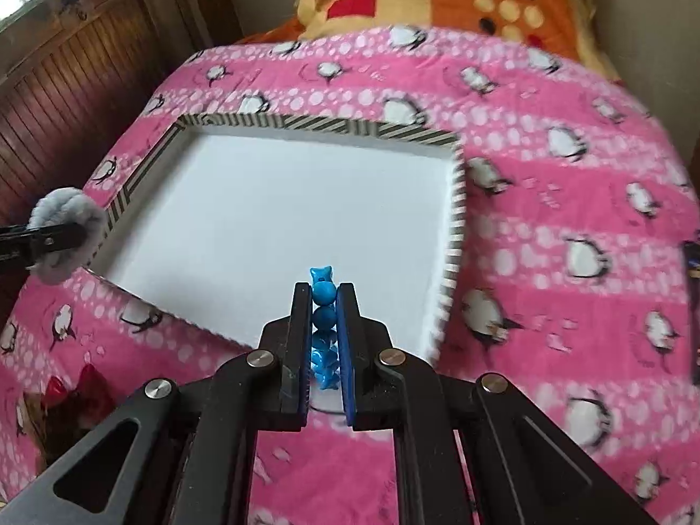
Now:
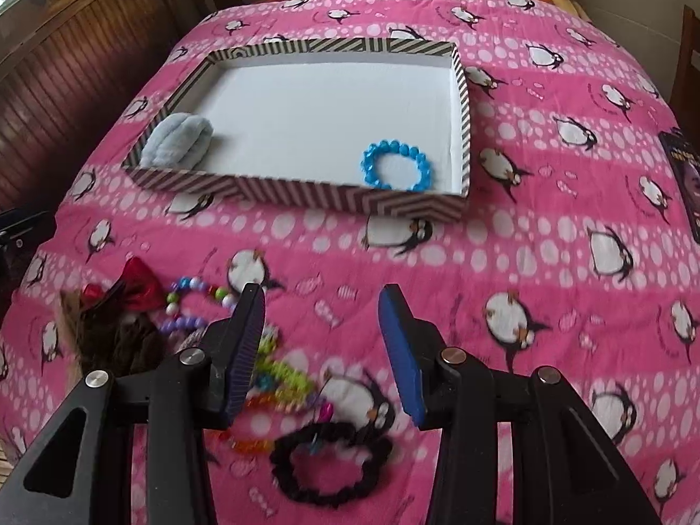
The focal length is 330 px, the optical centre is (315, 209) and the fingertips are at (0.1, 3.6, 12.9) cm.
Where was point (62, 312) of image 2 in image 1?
[26, 410]
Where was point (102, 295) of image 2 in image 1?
[64, 394]
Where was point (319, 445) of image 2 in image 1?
out of view
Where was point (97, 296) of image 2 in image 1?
[59, 394]
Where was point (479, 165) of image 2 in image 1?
[459, 314]
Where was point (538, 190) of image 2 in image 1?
[524, 347]
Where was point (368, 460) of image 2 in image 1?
out of view
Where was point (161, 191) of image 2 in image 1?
[116, 291]
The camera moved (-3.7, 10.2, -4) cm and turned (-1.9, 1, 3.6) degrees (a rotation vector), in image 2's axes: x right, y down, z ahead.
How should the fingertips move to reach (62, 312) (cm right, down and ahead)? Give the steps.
In image 1: (26, 410)
Lens distortion: too large to triangulate
Depth ≈ 19.8 cm
Right of the camera ≈ -20.5 cm
Down from the camera ≈ 8.3 cm
From the fingertips = (right, down, depth) - fingertips = (-20.5, 8.3, 19.8) - (0.1, 3.6, 12.9) = (-20.6, 4.7, 6.9) cm
Between the fingers? no
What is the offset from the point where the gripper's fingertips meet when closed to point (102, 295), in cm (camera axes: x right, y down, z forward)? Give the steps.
In image 1: (64, 394)
Lens distortion: too large to triangulate
Depth ≈ 24.0 cm
Right of the camera ≈ -18.9 cm
Down from the camera ≈ 7.6 cm
From the fingertips = (right, down, depth) - fingertips = (-18.9, 7.6, 24.0) - (0.1, 3.6, 12.9) = (-19.0, 4.0, 11.1) cm
Between the fingers? no
